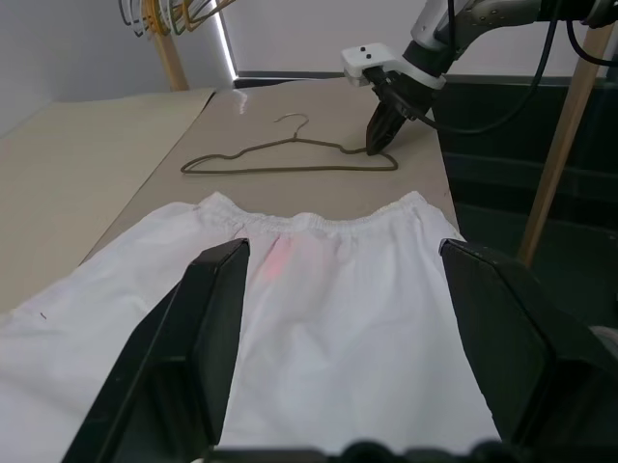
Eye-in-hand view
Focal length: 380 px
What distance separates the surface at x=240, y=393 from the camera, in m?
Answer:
The camera is 0.269 meters from the surface at x=240, y=393.
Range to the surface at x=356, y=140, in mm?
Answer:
Estimated at 528 millimeters.
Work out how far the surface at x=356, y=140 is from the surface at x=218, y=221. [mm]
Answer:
Roughly 230 millimeters in a straight line.
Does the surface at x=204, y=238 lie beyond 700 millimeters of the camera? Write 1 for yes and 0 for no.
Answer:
0
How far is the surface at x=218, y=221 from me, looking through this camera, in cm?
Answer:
About 41.6 centimeters.
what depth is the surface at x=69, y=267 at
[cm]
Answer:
Maybe 40.8 centimeters.
